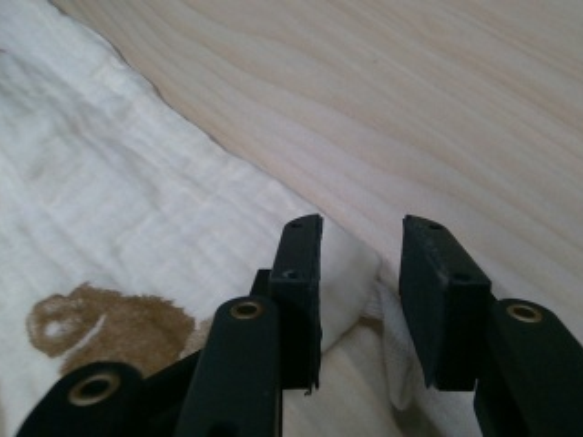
1. How far is the spot at pixel (427, 146) from me, looking through this camera? (Unit: mm)
140 mm.
2. Estimate how far from the lens the spot at pixel (248, 46) is. (Unit: mm)
176 mm.
3. Depth to the spot at pixel (239, 111), please. (Unit: mm)
159 mm.
